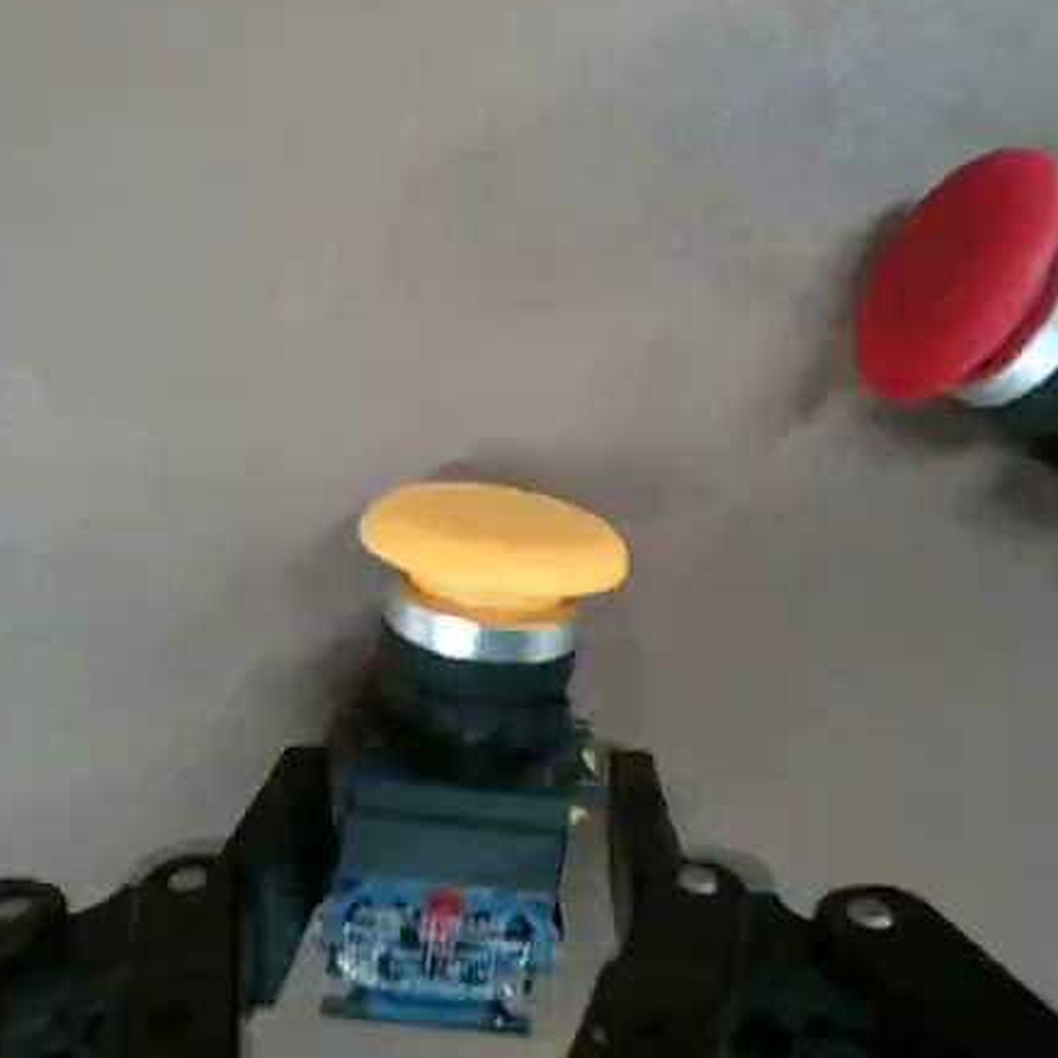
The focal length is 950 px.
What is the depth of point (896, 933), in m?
0.096
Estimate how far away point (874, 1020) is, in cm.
9.3
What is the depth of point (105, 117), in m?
0.140
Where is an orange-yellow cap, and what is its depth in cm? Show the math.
Position in the image: (498, 554)
Edge pixels: (365, 543), (627, 562)
Span in pixels = √((627 - 365)² + (562 - 543)²) = 263 px
Actual span ≈ 3.6 cm
Distance = focal length × actual span / span in pixels = 950 × 3.6 / 263 = 13.0 cm
